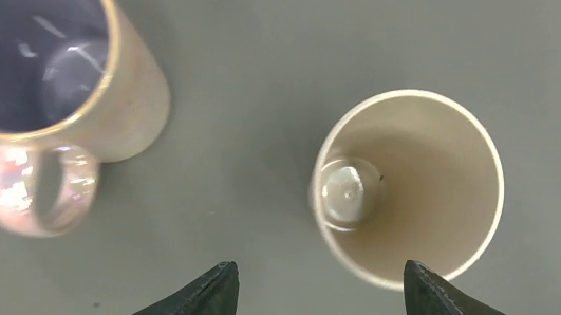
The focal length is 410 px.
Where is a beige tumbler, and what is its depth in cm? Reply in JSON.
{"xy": [408, 185], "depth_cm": 26.9}
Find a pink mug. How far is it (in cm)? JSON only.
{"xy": [69, 80], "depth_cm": 27.0}
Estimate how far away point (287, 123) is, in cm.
29.4
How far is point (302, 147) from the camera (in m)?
0.30
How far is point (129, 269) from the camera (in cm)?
28.3
